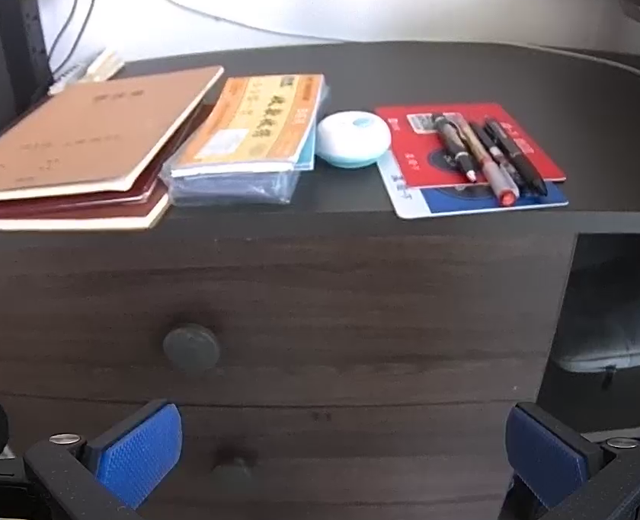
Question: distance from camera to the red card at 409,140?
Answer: The red card at 409,140 is at a depth of 44.1 cm.

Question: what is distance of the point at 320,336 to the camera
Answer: The range from the camera to the point at 320,336 is 42.4 cm.

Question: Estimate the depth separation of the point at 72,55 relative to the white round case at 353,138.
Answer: The range offset of the point at 72,55 beyond the white round case at 353,138 is 33.5 cm.

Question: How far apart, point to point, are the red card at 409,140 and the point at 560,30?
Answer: The segment joining the red card at 409,140 and the point at 560,30 has a length of 43.2 cm.

